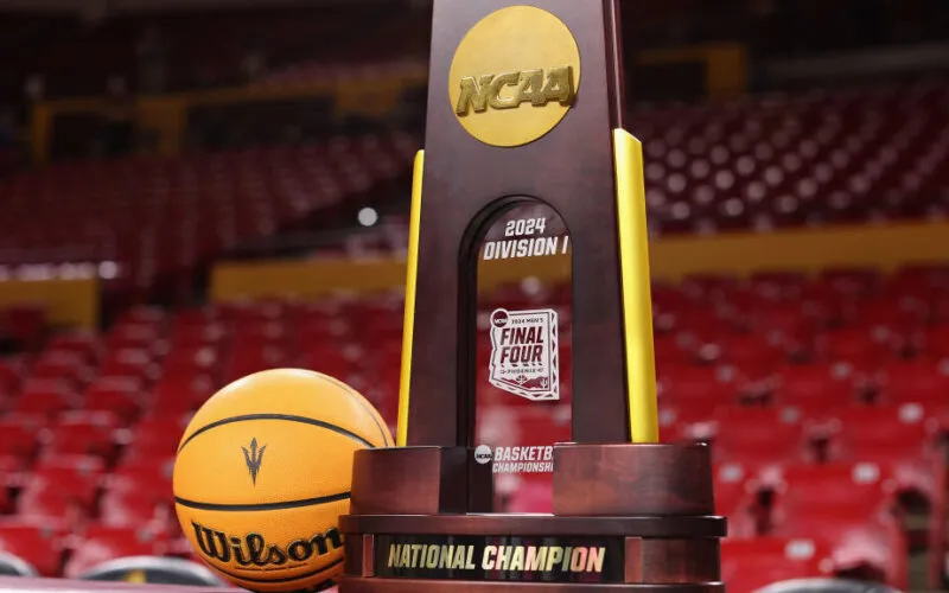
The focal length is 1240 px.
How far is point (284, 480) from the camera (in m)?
1.453
